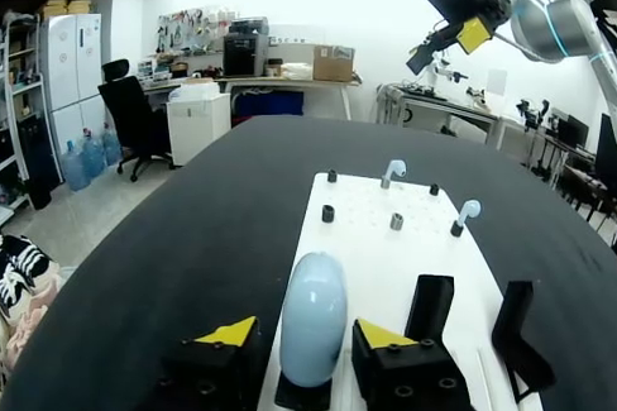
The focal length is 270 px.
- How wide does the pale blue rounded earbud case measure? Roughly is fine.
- 0.02 m.
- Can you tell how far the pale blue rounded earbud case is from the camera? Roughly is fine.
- 0.08 m.
